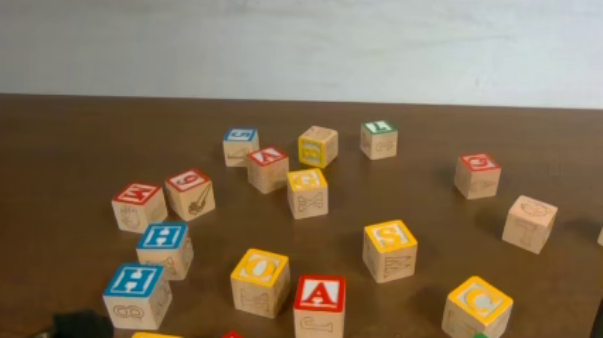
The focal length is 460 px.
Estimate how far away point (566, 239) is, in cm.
38.0
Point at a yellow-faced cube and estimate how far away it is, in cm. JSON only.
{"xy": [259, 276], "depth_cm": 30.0}
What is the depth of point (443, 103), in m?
0.619
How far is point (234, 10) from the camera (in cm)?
57.0
